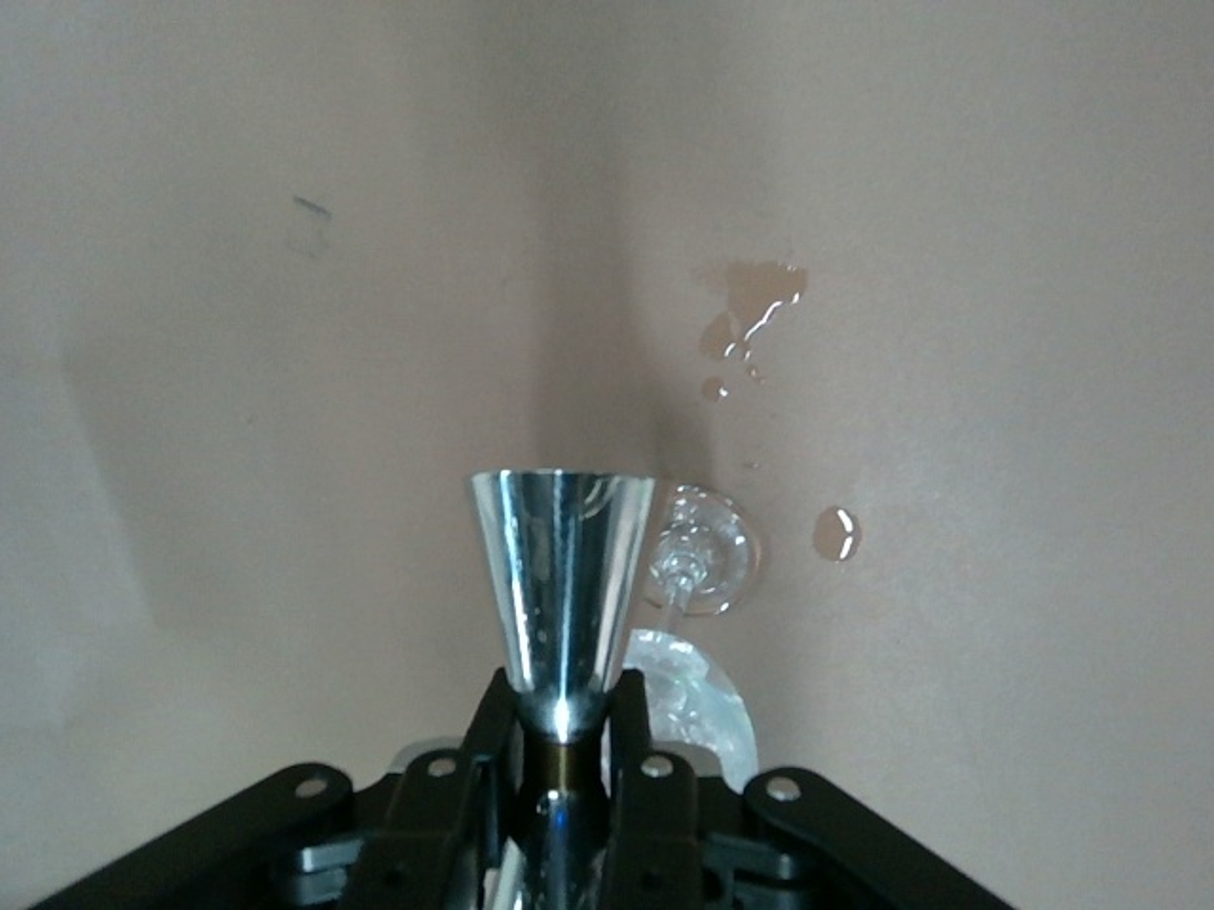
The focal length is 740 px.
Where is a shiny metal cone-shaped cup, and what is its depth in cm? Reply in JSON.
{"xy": [562, 531], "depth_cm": 12.8}
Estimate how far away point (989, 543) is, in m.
0.321
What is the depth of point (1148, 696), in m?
0.330
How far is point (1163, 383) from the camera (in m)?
0.284
